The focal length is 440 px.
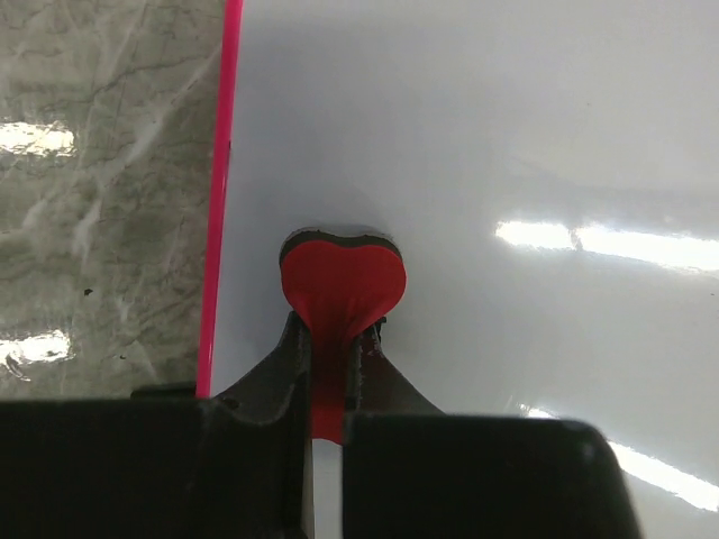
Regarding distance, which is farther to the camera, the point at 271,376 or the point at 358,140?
the point at 358,140

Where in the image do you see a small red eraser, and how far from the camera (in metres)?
(340, 281), 0.121 metres

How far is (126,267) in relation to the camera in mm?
162

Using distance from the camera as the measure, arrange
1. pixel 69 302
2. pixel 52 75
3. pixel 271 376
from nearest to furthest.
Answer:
pixel 271 376 < pixel 52 75 < pixel 69 302

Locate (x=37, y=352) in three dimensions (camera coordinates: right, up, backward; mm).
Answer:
(-116, -29, -157)

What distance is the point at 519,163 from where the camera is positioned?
145 mm

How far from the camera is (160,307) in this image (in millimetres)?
172

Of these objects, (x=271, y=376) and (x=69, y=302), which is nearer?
(x=271, y=376)

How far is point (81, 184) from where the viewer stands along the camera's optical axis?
0.485 feet

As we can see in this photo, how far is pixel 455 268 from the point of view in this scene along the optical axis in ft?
0.498

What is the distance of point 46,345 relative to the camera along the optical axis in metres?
0.158

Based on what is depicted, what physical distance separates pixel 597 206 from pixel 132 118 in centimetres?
16.1

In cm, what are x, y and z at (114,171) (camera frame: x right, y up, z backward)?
(-8.5, 3.5, -15.1)

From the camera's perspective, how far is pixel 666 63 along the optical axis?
0.454 ft

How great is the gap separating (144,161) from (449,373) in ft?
0.436

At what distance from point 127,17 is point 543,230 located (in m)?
0.153

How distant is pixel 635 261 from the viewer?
5.90 inches

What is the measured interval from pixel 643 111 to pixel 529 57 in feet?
0.137
